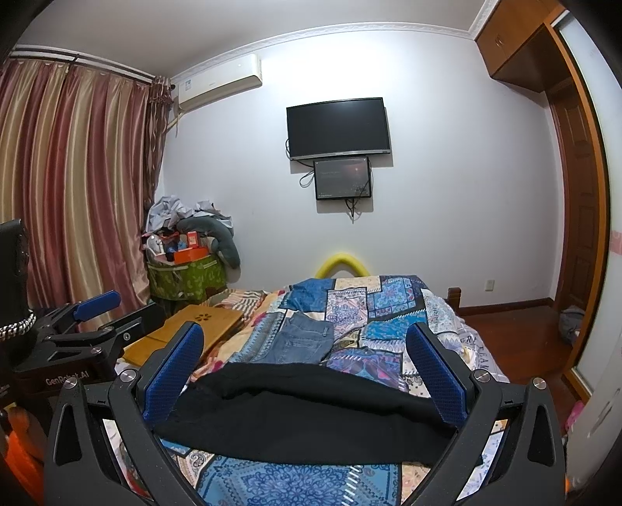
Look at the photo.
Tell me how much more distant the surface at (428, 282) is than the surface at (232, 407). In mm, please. approx. 1299 mm
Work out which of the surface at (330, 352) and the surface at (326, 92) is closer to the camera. the surface at (330, 352)
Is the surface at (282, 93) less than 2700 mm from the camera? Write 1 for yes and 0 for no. 1
